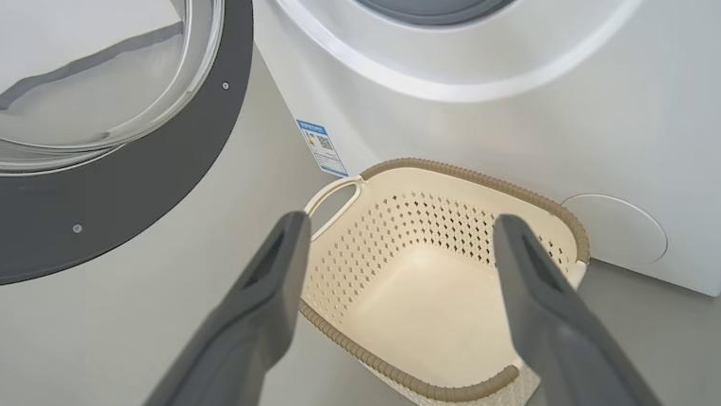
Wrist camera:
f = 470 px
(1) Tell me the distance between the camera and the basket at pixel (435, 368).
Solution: 49.8 cm
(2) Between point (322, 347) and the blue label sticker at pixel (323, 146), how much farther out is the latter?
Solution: 15.3 cm
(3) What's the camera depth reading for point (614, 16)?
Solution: 30.3 cm
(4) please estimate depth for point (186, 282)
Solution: 70.8 cm
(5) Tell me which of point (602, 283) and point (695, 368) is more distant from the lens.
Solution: point (602, 283)
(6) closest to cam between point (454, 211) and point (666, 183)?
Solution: point (666, 183)
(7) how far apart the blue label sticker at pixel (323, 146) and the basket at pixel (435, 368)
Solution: 36.0 cm
